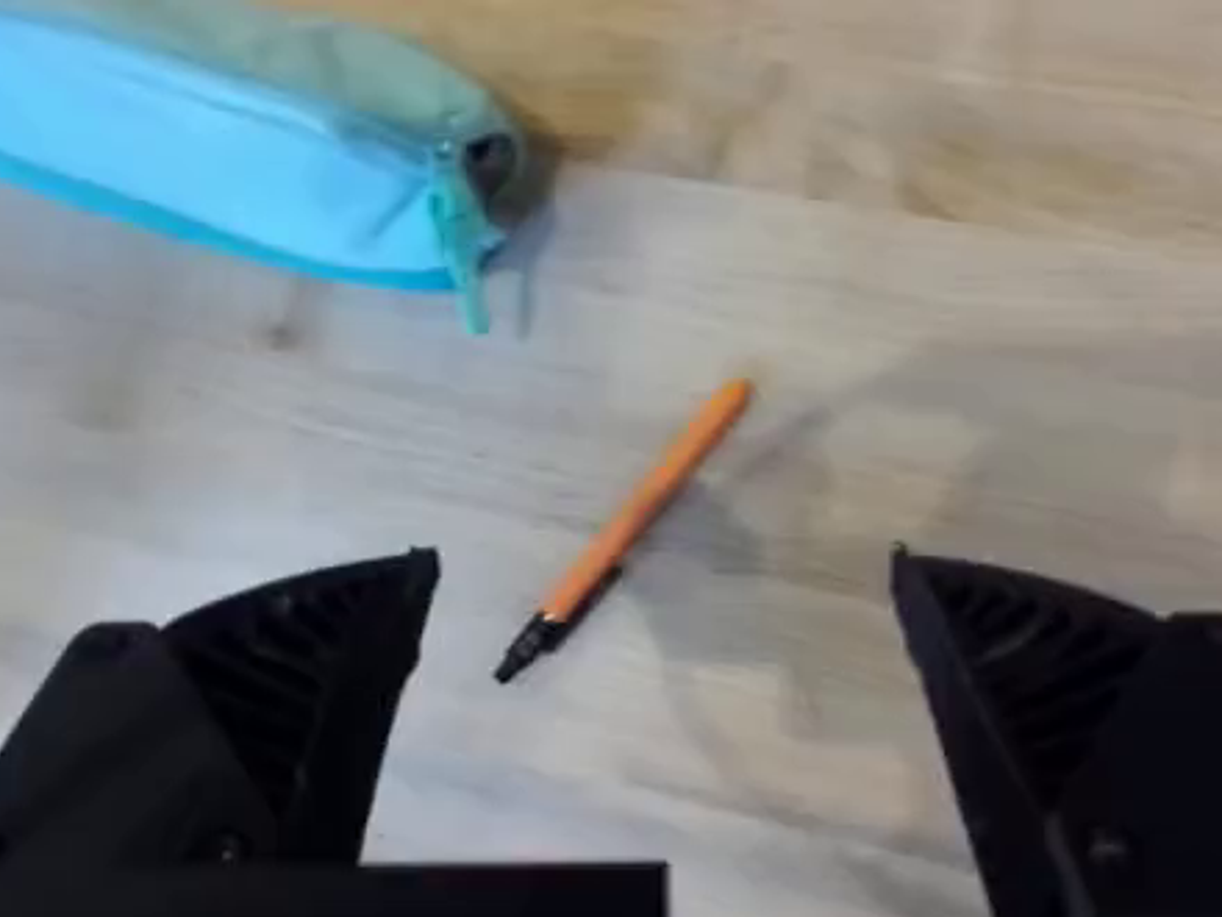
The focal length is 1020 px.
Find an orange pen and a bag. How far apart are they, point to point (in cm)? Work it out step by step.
Orange pen: at (592, 571), depth: about 37.5 cm
Bag: at (259, 129), depth: about 30.6 cm
Offset across the image: about 16.9 cm
Depth offset = 37.5 - 30.6 = 6.9 cm
Total distance = sqrt(offset across the image^2 + depth offset^2) = sqrt(16.9^2 + 6.9^2) = 18.3 cm
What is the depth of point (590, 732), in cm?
38.7
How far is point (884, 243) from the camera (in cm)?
35.8
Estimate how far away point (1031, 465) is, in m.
0.353
